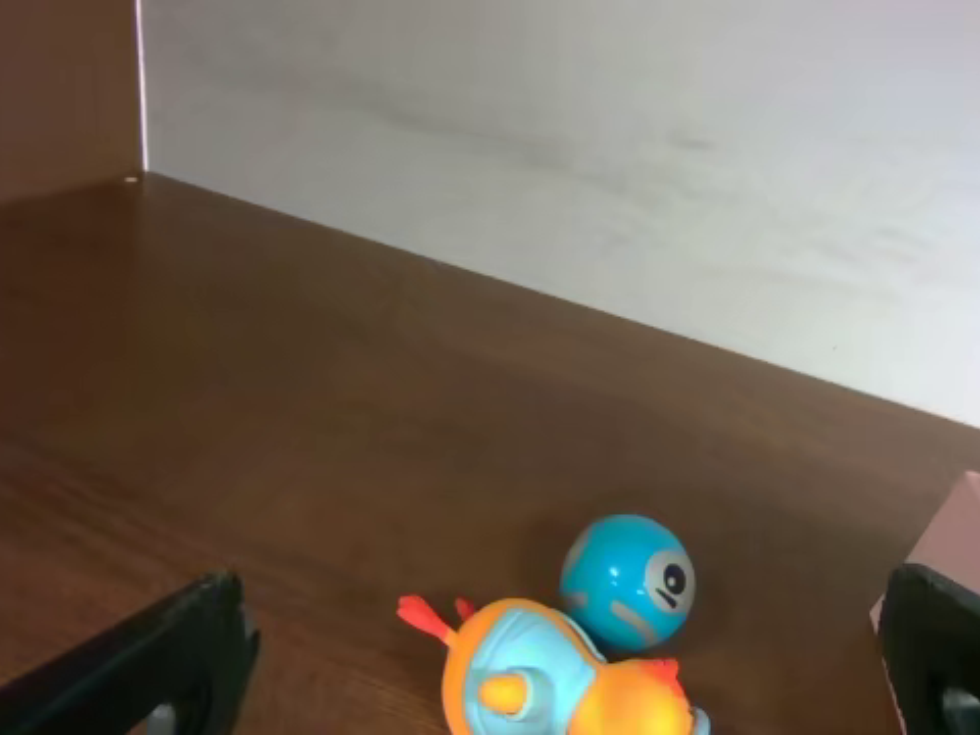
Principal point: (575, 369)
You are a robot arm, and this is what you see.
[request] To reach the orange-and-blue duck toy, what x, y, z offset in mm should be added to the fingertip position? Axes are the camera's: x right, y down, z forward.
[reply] -13, 72, 125
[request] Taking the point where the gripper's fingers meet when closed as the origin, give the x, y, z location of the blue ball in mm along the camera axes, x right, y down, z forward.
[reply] 23, 49, 176
